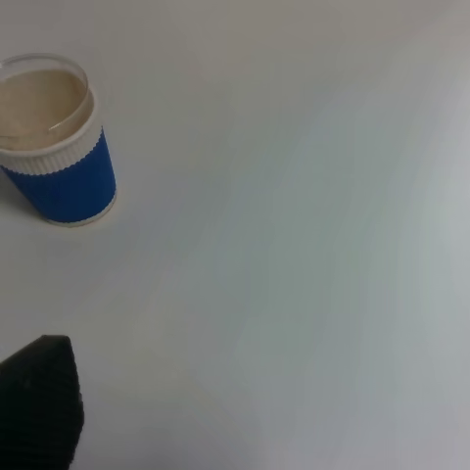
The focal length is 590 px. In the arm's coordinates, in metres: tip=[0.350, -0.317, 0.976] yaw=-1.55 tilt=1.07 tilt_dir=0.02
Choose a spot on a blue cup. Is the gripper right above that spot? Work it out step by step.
Blue cup: pixel (55, 157)
Spot straight below the gripper: below the image
Gap right in the image: about -0.154 m
Gap up in the image: about 0.209 m
Image right, in the arm's axes = (cos(yaw), sin(yaw)) = (cos(-1.55), sin(-1.55)) = (0.021, -1.000)
Image up, in the arm's axes = (-sin(yaw), cos(yaw)) = (1.000, 0.021)
Move = gap right * image right + gap up * image up = -0.154 * (0.021, -1.000) + 0.209 * (1.000, 0.021) = (0.206, 0.158) m
Target = tip + move = (0.350, -0.317) + (0.206, 0.158) = (0.556, -0.159) m
Length of the move = sqrt(0.206^2 + 0.158^2) = 0.260 m
Lined up (within 0.02 m)? 0.260 >= 0.02, so no
